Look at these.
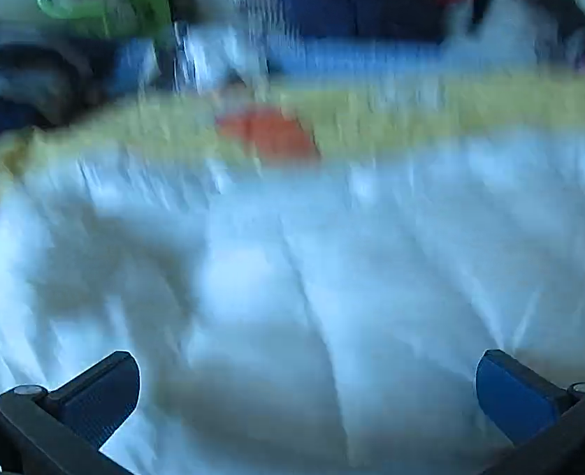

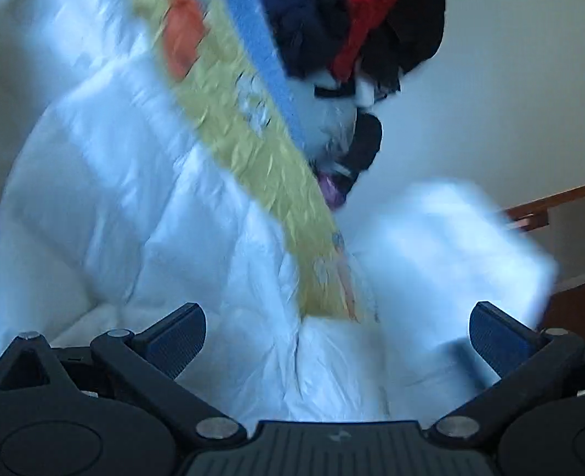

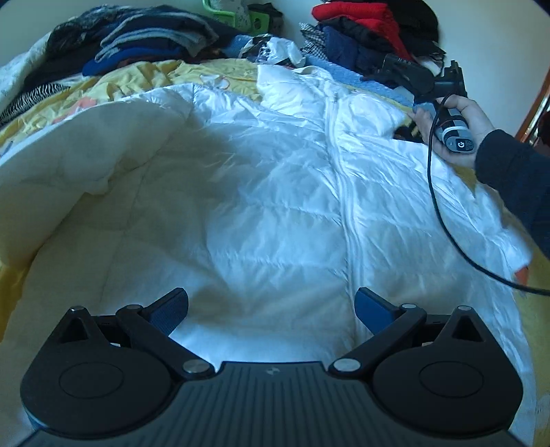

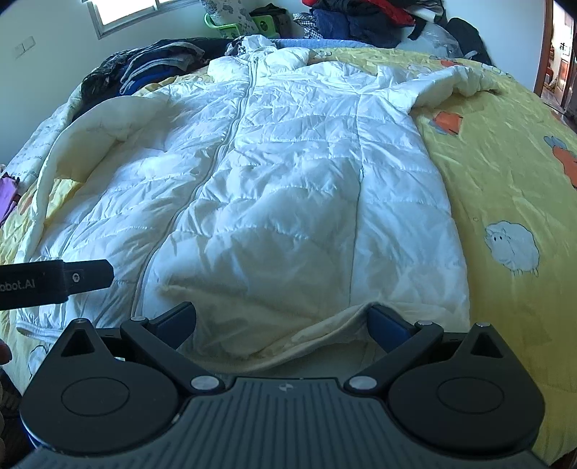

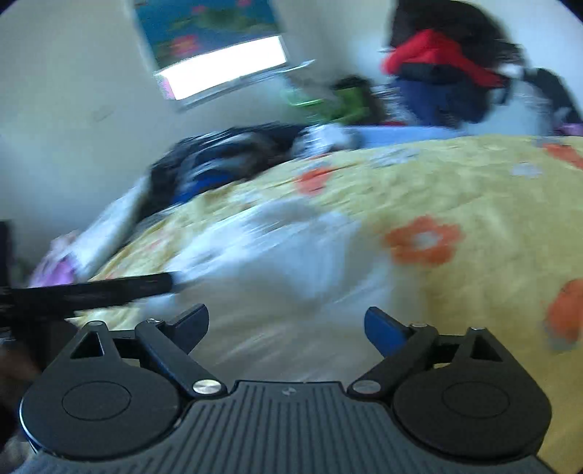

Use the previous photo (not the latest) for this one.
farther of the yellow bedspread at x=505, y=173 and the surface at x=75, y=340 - The yellow bedspread at x=505, y=173.
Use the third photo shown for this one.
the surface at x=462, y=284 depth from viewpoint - 19.4 centimeters.
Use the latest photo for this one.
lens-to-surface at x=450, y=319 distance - 21.1 centimeters.
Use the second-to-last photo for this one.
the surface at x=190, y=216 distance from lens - 22.2 centimeters.
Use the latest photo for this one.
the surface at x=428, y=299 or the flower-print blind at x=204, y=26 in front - The surface at x=428, y=299.
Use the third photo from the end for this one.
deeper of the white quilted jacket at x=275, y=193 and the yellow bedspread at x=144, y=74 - The yellow bedspread.
